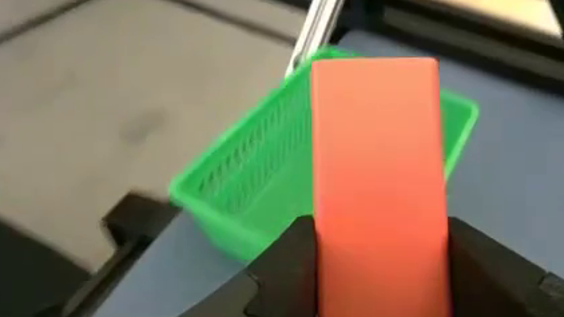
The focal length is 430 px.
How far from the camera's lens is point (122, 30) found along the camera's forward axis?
6.239 feet

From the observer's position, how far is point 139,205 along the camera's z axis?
0.27 metres

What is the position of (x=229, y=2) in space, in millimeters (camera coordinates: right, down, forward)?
(-240, -733, 2064)

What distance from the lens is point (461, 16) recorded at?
15.56 inches

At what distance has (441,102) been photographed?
0.26 meters

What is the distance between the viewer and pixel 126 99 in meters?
1.59

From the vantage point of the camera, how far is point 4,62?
69.20 inches

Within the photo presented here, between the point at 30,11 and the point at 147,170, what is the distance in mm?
1152

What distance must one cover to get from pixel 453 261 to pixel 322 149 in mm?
36

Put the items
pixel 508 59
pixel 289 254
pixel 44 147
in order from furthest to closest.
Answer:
pixel 44 147 → pixel 508 59 → pixel 289 254

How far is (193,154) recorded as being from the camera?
140.4cm

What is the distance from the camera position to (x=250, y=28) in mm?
1894

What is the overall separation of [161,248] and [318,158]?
181mm

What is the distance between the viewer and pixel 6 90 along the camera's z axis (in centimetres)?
164.1

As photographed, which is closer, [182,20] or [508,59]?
[508,59]

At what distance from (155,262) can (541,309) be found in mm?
215

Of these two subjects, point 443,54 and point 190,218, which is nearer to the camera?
point 190,218

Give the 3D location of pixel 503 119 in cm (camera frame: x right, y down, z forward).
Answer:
(17.1, -3.0, 31.6)

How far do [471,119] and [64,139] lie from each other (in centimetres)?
146.6

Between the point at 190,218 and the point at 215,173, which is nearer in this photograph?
the point at 215,173

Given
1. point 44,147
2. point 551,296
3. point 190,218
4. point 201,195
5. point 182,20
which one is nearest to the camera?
point 551,296

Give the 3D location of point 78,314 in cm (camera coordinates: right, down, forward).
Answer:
(-10.1, 7.8, 22.8)

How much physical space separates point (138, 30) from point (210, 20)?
0.30 metres
